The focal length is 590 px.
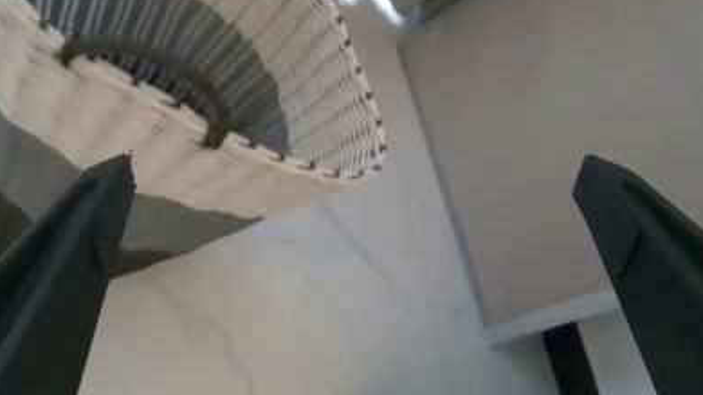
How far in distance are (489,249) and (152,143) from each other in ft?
5.41

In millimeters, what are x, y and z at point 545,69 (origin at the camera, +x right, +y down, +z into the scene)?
(656, -438, 2037)

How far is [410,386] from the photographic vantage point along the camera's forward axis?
65.80 inches

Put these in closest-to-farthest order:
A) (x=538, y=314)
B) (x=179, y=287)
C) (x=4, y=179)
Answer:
(x=4, y=179)
(x=179, y=287)
(x=538, y=314)

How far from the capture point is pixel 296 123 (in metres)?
1.02

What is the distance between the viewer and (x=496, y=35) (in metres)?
2.19

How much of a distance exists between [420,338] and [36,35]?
4.820 feet

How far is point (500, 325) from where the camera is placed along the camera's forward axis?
79.60 inches

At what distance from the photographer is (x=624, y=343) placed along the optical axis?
77.63 inches

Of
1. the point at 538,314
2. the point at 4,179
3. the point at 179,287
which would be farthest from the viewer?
the point at 538,314

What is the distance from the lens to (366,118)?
0.88 metres

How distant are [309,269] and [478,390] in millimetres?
691

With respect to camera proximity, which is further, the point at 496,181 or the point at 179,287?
the point at 496,181

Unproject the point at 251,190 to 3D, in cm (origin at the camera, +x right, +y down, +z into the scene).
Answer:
(-12.2, -0.9, 70.2)

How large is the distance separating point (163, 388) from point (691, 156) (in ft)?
4.97

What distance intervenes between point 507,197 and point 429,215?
0.28 metres

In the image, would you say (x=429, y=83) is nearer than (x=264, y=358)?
No

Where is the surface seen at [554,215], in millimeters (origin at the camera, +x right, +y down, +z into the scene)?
(650, 57, 1941)

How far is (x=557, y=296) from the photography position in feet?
6.24

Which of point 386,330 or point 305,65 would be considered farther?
point 386,330

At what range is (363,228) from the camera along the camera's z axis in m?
1.79

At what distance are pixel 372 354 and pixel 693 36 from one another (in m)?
1.28

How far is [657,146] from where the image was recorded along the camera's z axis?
1752mm
